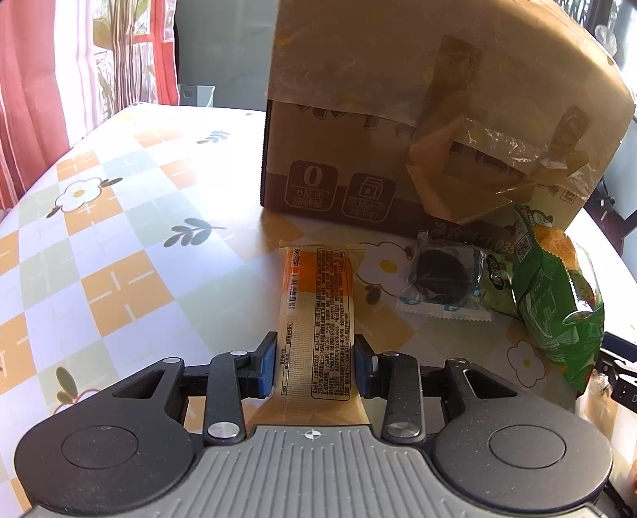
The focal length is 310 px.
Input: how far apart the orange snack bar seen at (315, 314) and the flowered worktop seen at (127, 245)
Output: 157 mm.
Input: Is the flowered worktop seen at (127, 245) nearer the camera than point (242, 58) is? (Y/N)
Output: Y.
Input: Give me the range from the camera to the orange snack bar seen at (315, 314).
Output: 147 mm.
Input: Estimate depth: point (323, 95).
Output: 175 mm.
